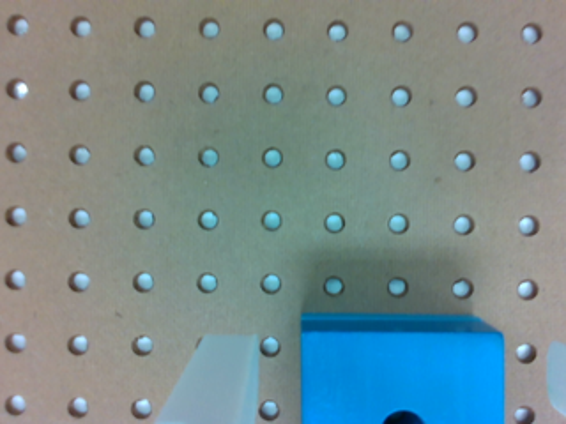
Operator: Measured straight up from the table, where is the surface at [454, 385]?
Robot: about 2.9 cm
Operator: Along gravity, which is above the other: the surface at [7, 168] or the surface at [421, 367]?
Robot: the surface at [421, 367]
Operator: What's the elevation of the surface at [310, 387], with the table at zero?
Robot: about 2.9 cm
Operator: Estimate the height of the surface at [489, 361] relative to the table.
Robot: about 2.9 cm
